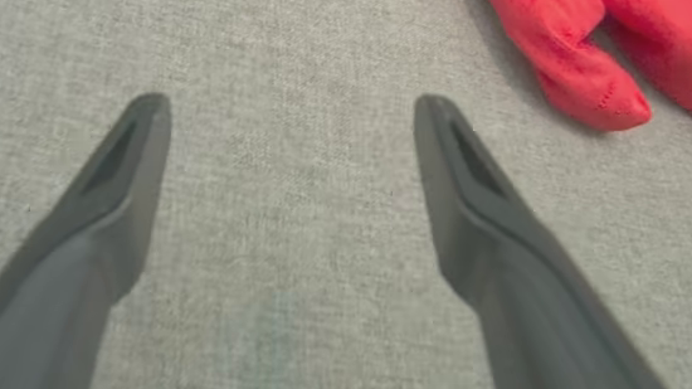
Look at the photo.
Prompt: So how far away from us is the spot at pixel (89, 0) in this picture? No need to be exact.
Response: The depth is 0.16 m.

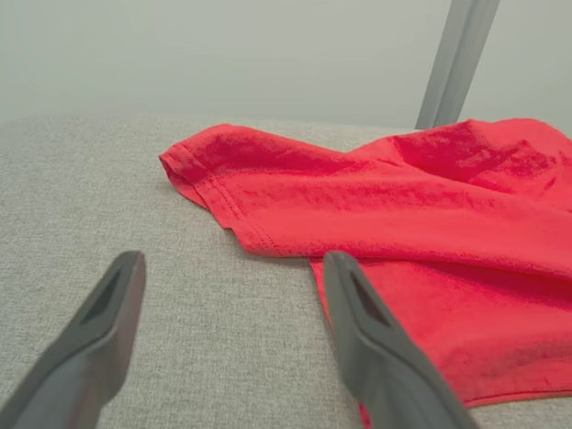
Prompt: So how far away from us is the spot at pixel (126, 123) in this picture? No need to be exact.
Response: The depth is 0.44 m.

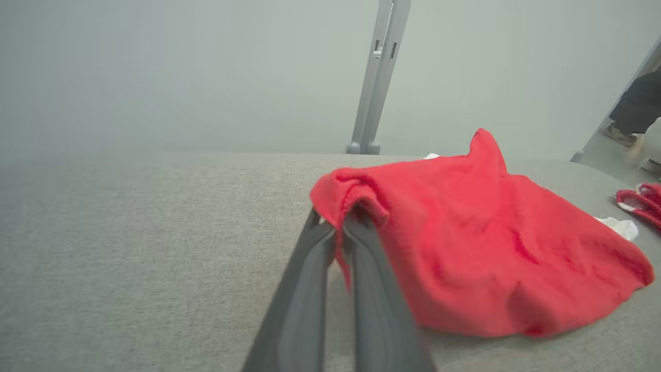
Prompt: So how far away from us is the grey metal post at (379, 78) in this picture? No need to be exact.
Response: The depth is 0.62 m.

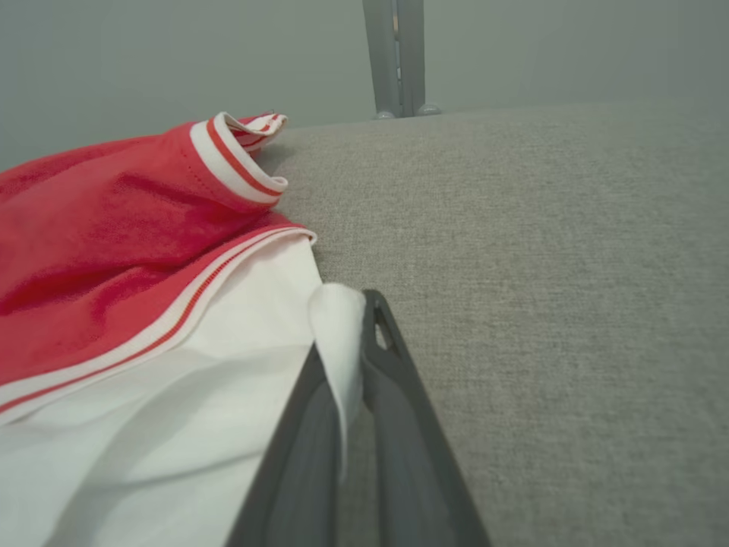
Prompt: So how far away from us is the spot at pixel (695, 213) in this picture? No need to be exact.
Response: The depth is 0.15 m.

